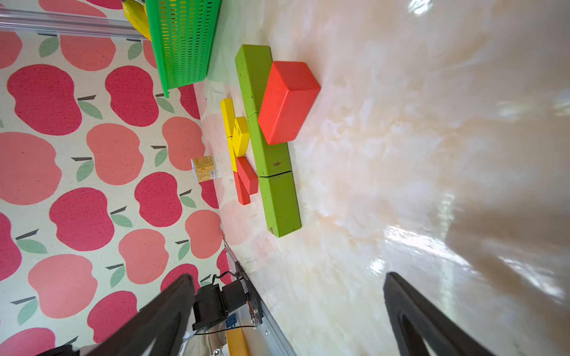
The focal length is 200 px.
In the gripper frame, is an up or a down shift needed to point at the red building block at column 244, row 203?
Down
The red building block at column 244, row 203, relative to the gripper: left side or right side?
Left
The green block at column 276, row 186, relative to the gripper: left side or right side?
Left
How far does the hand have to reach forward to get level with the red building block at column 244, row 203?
24.6 centimetres
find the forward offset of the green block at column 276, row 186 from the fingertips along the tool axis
11.6 centimetres
